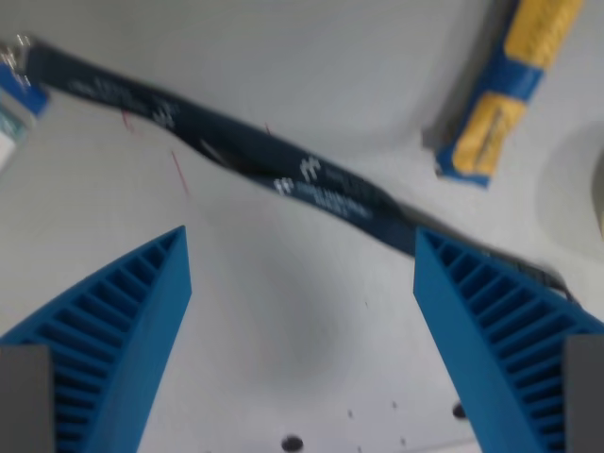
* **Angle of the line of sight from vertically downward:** 21°
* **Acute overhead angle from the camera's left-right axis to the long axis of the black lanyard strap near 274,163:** 25°
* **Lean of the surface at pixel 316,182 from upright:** 81°
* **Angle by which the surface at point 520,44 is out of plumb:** 59°
